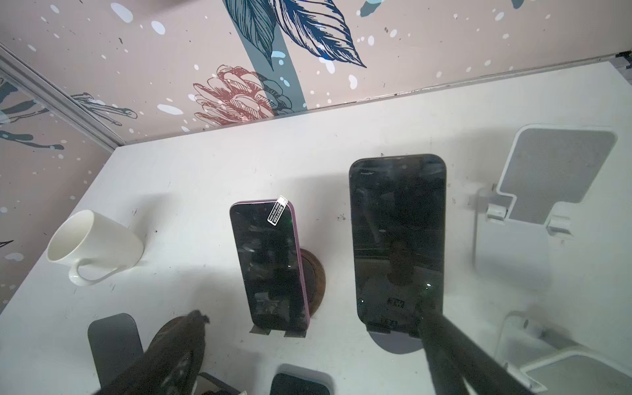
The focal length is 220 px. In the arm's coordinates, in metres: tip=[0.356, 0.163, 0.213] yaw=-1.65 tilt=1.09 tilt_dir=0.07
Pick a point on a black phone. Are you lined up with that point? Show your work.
Black phone: at (398, 239)
Spot straight below the gripper: (360, 343)
Gap right in the image ≈ 0.050 m
Gap up in the image ≈ 0.061 m
Image right, in the arm's axes = (cos(yaw), sin(yaw)) = (cos(-1.65), sin(-1.65)) = (-0.079, -0.997)
Image up, in the arm's axes = (-sin(yaw), cos(yaw)) = (0.997, -0.079)
Move = gap right × image right + gap up × image up = 0.050 × (-0.079, -0.997) + 0.061 × (0.997, -0.079) = (0.057, -0.055) m
Target = tip + move = (0.356, 0.163) + (0.057, -0.055) = (0.413, 0.108) m
Length of the move = √(0.057² + (-0.055)²) = 0.079 m
Lined up (within 0.02 m)? 0.079 ≥ 0.02, so no
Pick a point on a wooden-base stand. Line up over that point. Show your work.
Wooden-base stand: at (316, 273)
Spot straight below the gripper: (360, 343)
Gap right in the image ≈ -0.049 m
Gap up in the image ≈ 0.075 m
Image right, in the arm's axes = (cos(yaw), sin(yaw)) = (cos(-1.65), sin(-1.65)) = (-0.079, -0.997)
Image up, in the arm's axes = (-sin(yaw), cos(yaw)) = (0.997, -0.079)
Move = gap right × image right + gap up × image up = -0.049 × (-0.079, -0.997) + 0.075 × (0.997, -0.079) = (0.079, 0.043) m
Target = tip + move = (0.356, 0.163) + (0.079, 0.043) = (0.435, 0.206) m
Length of the move = √(0.079² + 0.043²) = 0.090 m
Lined up to begin with (within 0.02 m)? 0.090 ≥ 0.02, so no
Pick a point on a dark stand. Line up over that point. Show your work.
Dark stand: at (393, 341)
Spot straight below the gripper: (360, 343)
Gap right in the image ≈ 0.037 m
Gap up in the image ≈ 0.001 m
Image right, in the arm's axes = (cos(yaw), sin(yaw)) = (cos(-1.65), sin(-1.65)) = (-0.079, -0.997)
Image up, in the arm's axes = (-sin(yaw), cos(yaw)) = (0.997, -0.079)
Move = gap right × image right + gap up × image up = 0.037 × (-0.079, -0.997) + 0.001 × (0.997, -0.079) = (-0.002, -0.037) m
Target = tip + move = (0.356, 0.163) + (-0.002, -0.037) = (0.354, 0.126) m
Length of the move = √((-0.002)² + (-0.037)²) = 0.037 m
Lined up to begin with (within 0.02 m)? 0.037 ≥ 0.02, so no
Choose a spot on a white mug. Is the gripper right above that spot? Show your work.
White mug: at (92, 246)
Spot straight below the gripper: (360, 343)
Gap right in the image ≈ -0.384 m
Gap up in the image ≈ 0.122 m
Image right, in the arm's axes = (cos(yaw), sin(yaw)) = (cos(-1.65), sin(-1.65)) = (-0.079, -0.997)
Image up, in the arm's axes = (-sin(yaw), cos(yaw)) = (0.997, -0.079)
Move = gap right × image right + gap up × image up = -0.384 × (-0.079, -0.997) + 0.122 × (0.997, -0.079) = (0.152, 0.373) m
Target = tip + move = (0.356, 0.163) + (0.152, 0.373) = (0.508, 0.536) m
Length of the move = √(0.152² + 0.373²) = 0.403 m
Lined up (within 0.02 m)? 0.403 ≥ 0.02, so no
